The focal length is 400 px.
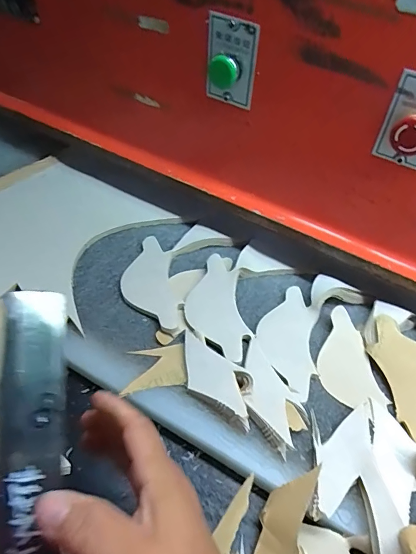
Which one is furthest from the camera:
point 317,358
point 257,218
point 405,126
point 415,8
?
point 257,218

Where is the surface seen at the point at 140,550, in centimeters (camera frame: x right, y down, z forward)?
(-3.1, 12.8, 18.7)

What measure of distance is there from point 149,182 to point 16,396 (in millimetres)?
456

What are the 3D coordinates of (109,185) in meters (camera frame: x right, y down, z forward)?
(-0.163, -0.154, 0.685)

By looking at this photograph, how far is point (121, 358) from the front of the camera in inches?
19.58

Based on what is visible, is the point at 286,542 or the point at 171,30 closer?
the point at 286,542

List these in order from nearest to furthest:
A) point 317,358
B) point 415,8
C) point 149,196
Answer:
point 415,8 < point 317,358 < point 149,196

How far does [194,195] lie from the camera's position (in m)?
0.602

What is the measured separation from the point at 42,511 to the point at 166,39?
0.505 meters

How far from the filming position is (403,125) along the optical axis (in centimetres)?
37.3

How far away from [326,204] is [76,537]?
576 millimetres

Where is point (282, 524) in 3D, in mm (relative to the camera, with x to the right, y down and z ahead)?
(74, 245, 384)

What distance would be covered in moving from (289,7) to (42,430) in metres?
0.420

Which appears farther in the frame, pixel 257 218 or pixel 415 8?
pixel 257 218

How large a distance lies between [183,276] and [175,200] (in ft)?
0.425

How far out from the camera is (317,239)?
0.529 m

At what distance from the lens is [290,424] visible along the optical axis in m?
0.435

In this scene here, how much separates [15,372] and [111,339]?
0.283 metres

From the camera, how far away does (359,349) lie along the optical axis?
505 millimetres

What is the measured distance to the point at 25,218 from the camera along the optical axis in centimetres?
66.9

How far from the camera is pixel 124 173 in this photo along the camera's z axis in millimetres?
653

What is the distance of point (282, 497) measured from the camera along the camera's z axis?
396 mm
